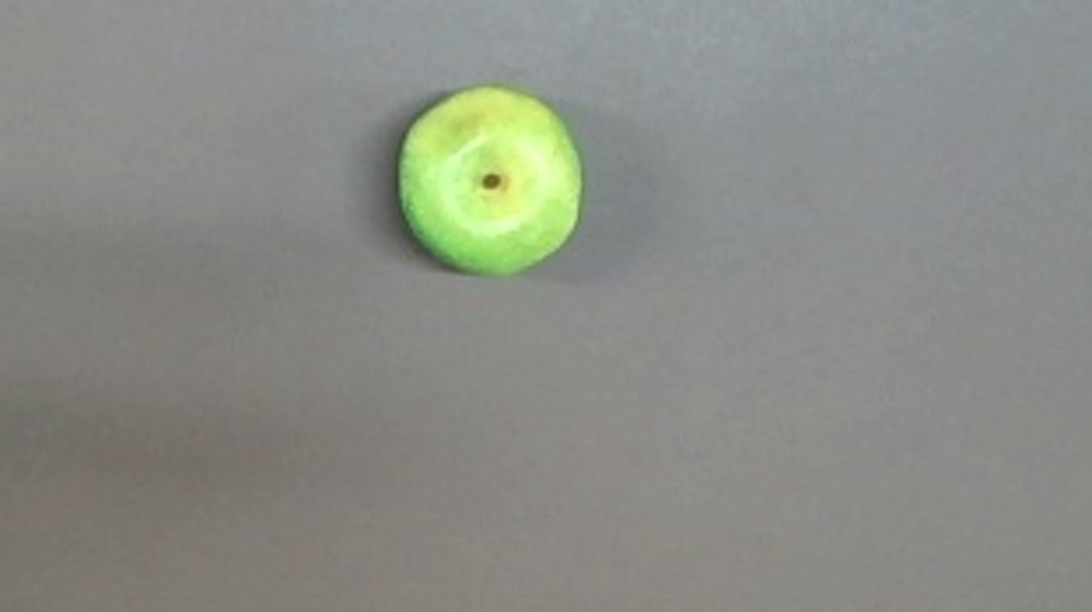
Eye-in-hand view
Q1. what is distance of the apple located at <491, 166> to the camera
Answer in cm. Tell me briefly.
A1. 55.5 centimetres, roughly.

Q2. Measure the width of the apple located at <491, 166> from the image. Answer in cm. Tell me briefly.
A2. About 7.3 centimetres, judging by the image.

